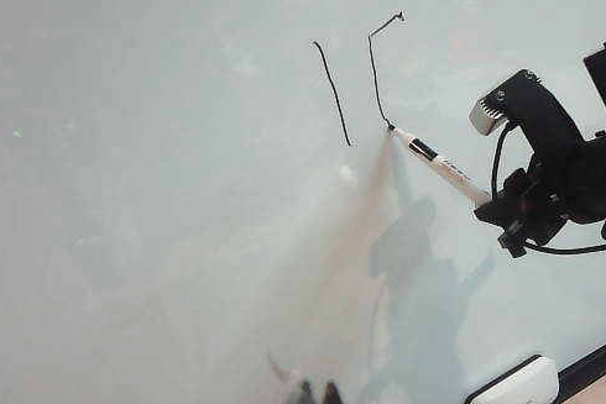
Input: State the distance between the gripper fingertips and the whiteboard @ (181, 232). Tell me briefly.
Output: Around 426 mm to the whiteboard.
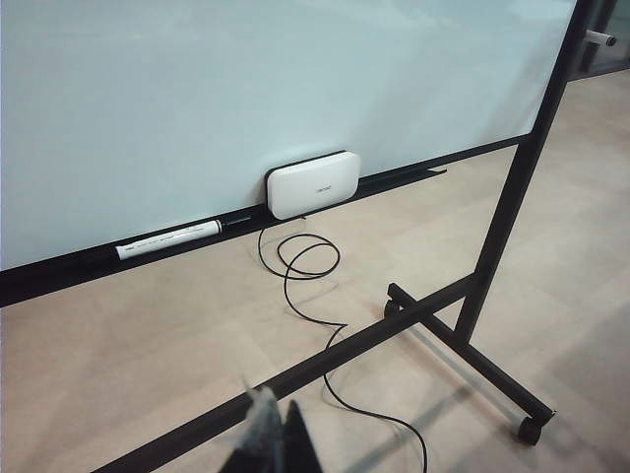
Input: State the distance between the gripper fingertips and the whiteboard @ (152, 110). Tell me briefly.
Output: Around 378 mm to the whiteboard.
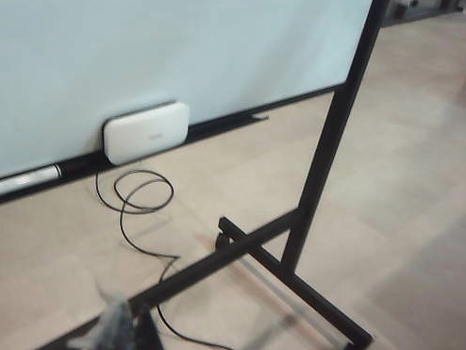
Input: State the distance between the gripper fingertips and the whiteboard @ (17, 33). Tell me briefly.
Output: Around 393 mm to the whiteboard.
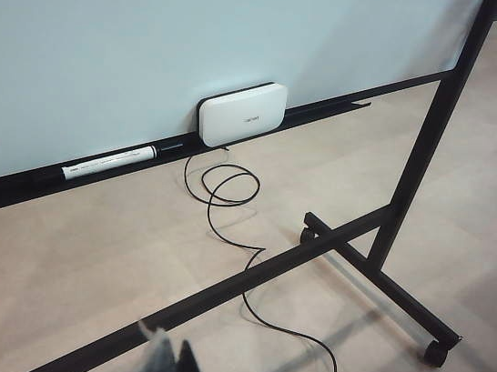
Input: State the distance between the gripper fingertips and the whiteboard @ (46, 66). Tell me briefly.
Output: Around 367 mm to the whiteboard.
